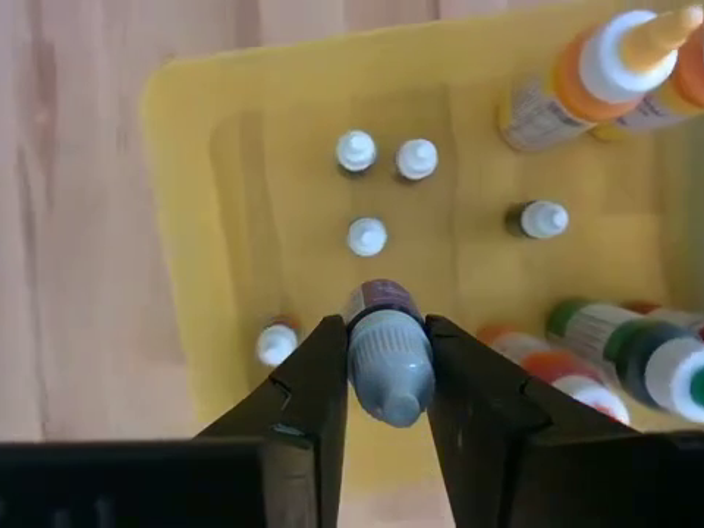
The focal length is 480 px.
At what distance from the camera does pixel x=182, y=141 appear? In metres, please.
0.251 m
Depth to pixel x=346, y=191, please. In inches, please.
10.1 in
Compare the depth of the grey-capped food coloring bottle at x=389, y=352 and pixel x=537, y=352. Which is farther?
pixel x=537, y=352
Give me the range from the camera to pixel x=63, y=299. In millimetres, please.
254 mm
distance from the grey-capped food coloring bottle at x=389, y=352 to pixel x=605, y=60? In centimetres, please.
13.8 cm
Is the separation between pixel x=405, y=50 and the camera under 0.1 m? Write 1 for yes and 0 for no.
0
